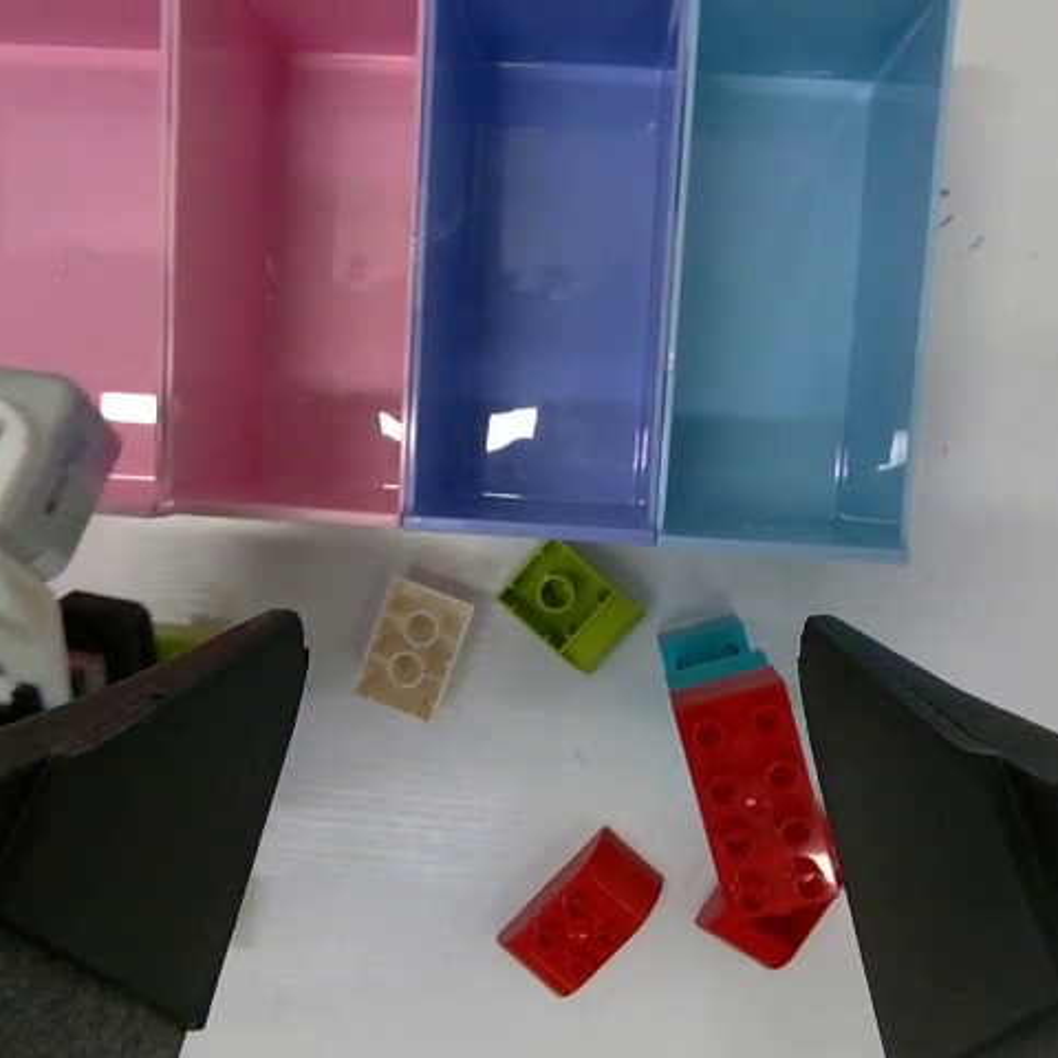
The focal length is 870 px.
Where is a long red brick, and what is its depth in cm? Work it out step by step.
Pixel: (752, 812)
Opposite edges: (725, 680), (791, 914)
Span in pixels = √((791 - 725)² + (914 - 680)²) = 243 px
Real span ≈ 6.6 cm
Depth = focal length · real span / span in pixels = 870 · 6.6 / 243 = 23.6 cm
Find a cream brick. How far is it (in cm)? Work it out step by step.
Pixel: (417, 646)
Opposite edges: (392, 706), (437, 586)
Span in pixels = √((437 - 392)² + (706 - 586)²) = 128 px
Real span ≈ 4.7 cm
Depth = focal length · real span / span in pixels = 870 · 4.7 / 128 = 31.9 cm
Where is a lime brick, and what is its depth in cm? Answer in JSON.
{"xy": [571, 602], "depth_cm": 31.1}
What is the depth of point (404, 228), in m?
0.318
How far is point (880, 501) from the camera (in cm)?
27.2
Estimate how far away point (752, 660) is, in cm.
26.2
